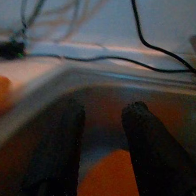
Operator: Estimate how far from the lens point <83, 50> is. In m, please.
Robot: 0.386 meters from the camera.
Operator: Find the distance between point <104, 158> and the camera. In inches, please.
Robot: Approximately 11.6 inches.
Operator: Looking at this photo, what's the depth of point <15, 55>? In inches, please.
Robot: Roughly 15.3 inches from the viewpoint.
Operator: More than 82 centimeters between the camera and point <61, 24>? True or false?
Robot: false
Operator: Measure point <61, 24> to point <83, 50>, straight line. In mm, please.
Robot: It comes to 76 millimeters.
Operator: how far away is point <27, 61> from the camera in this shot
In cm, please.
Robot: Roughly 37.4 centimeters.
